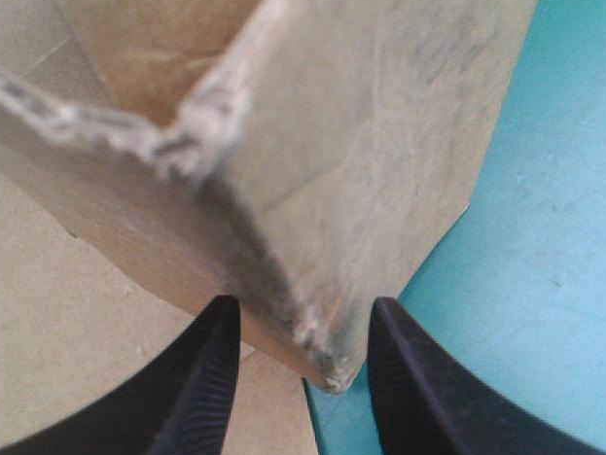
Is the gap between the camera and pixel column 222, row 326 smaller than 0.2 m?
yes
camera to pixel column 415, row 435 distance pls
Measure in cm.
8.2 cm
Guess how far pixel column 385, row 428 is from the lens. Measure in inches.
4.1 in
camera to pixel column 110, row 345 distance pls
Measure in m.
0.252 m
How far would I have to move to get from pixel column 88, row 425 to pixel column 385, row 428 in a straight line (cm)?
6.2 cm
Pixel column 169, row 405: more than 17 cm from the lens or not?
no
